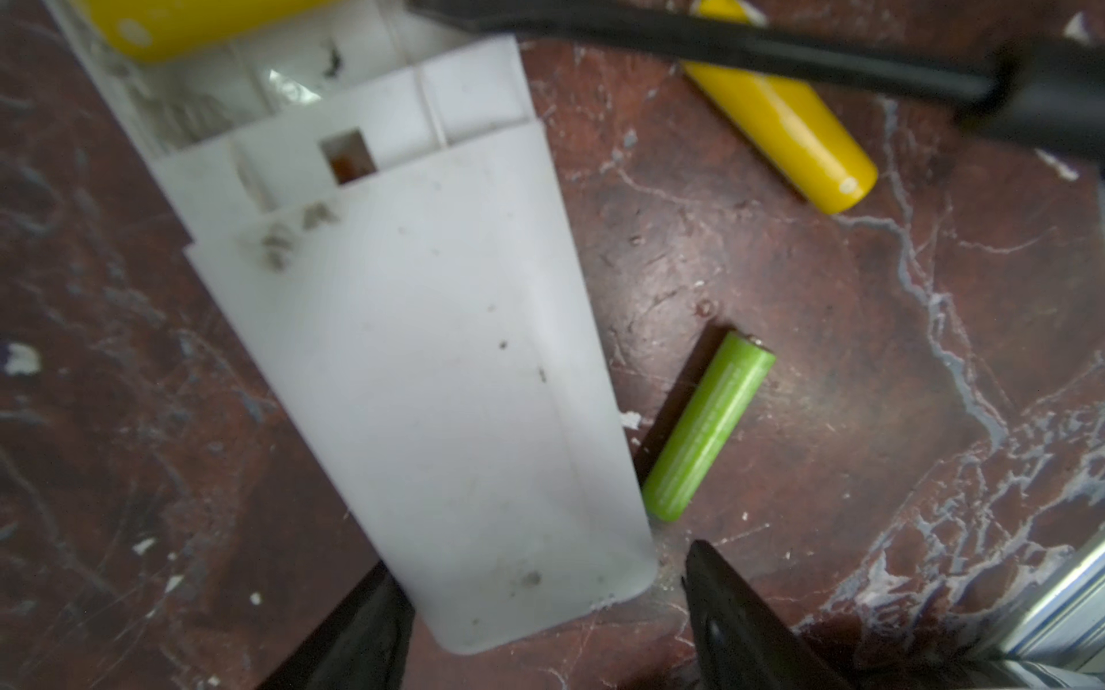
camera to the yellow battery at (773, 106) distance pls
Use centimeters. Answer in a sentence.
The yellow battery at (773, 106) sits 6.4 centimeters from the camera.

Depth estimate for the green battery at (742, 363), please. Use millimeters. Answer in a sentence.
The green battery at (742, 363) lies at roughly 79 millimeters from the camera.

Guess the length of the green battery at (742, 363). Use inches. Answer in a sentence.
The object referred to as the green battery at (742, 363) is roughly 1.7 inches long.

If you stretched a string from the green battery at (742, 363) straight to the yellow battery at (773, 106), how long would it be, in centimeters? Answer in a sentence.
Going straight from the green battery at (742, 363) to the yellow battery at (773, 106) covers 4.3 centimeters.

